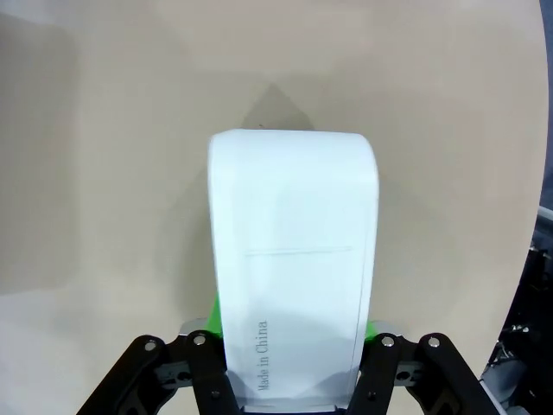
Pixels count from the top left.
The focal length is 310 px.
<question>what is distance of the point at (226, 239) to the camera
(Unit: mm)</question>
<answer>Approximately 85 millimetres</answer>
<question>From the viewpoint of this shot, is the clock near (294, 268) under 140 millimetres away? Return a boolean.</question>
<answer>True</answer>
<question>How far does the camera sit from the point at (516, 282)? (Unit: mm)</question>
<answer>Approximately 179 millimetres</answer>
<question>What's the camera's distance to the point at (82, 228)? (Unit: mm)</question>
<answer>Approximately 159 millimetres</answer>
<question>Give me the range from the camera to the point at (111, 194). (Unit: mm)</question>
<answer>Approximately 155 millimetres</answer>
